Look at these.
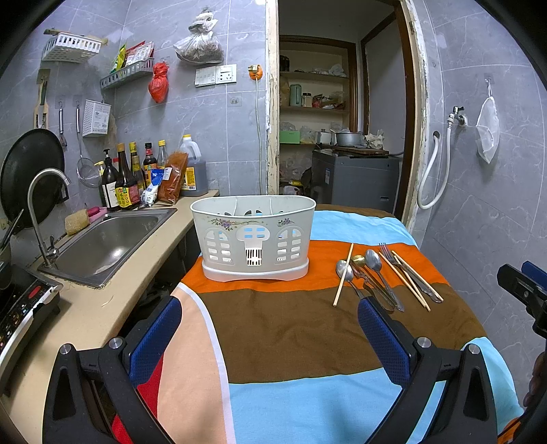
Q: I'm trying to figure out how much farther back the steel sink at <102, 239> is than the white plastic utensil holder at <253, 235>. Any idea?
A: 315 mm
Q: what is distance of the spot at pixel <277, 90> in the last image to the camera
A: 706 mm
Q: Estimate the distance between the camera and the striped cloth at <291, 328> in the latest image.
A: 261 mm
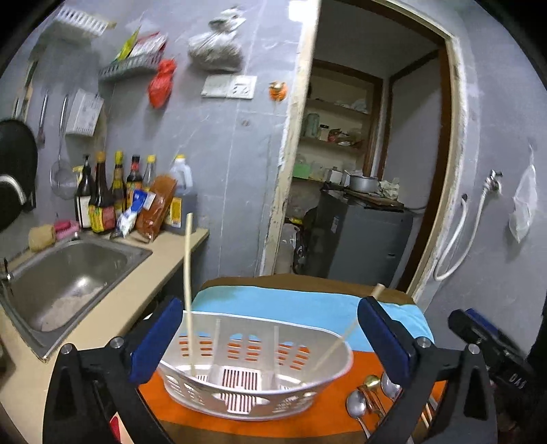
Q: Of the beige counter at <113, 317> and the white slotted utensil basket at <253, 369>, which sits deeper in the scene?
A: the beige counter
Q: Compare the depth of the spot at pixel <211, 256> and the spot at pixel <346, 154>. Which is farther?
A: the spot at pixel <346, 154>
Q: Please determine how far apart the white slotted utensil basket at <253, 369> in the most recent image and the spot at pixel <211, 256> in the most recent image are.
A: 579 mm
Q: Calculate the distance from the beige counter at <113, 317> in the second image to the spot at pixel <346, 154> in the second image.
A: 2103 mm
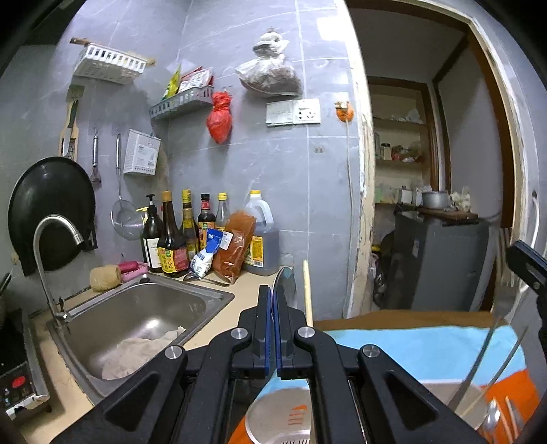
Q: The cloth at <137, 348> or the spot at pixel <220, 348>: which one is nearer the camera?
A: the spot at pixel <220, 348>
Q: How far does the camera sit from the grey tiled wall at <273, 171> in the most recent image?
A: 643 mm
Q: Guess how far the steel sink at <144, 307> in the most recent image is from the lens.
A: 553 mm
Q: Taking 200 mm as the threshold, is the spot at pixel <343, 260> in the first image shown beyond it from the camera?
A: yes
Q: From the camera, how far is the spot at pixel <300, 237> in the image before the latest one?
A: 1753 mm
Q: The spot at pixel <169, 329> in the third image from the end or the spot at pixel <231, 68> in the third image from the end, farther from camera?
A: the spot at pixel <231, 68> in the third image from the end
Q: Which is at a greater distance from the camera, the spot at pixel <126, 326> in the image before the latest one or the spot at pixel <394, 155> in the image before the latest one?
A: the spot at pixel <394, 155> in the image before the latest one
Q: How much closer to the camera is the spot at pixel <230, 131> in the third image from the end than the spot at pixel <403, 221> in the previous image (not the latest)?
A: 312 mm
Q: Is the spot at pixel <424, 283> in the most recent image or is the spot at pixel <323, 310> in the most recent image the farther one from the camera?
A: the spot at pixel <424, 283> in the most recent image
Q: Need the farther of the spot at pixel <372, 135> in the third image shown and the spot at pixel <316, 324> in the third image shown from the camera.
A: the spot at pixel <372, 135> in the third image shown
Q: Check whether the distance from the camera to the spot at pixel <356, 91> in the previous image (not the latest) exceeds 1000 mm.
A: yes
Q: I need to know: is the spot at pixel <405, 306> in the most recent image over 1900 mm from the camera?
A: no
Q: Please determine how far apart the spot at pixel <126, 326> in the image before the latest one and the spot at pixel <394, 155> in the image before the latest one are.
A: 1857 mm
